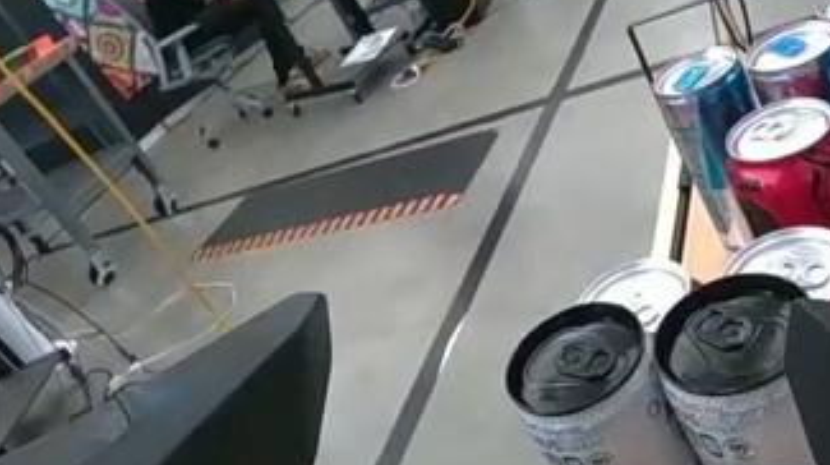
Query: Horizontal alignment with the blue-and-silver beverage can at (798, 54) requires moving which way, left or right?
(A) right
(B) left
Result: (A)
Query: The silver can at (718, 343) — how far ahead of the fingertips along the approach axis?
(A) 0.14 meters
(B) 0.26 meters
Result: (A)
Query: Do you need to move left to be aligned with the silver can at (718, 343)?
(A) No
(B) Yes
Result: (A)
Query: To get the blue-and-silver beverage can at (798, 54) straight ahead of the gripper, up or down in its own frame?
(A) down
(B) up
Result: (A)
